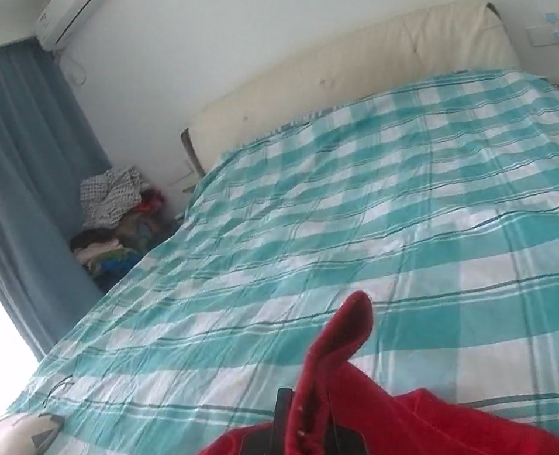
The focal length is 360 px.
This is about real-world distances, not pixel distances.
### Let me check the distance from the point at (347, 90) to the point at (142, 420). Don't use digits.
one hundred forty centimetres

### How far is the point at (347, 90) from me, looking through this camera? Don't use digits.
one hundred forty-five centimetres

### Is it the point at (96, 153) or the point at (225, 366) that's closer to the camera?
the point at (225, 366)

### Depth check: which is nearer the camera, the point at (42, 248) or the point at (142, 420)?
the point at (142, 420)

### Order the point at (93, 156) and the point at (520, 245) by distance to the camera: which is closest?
the point at (520, 245)

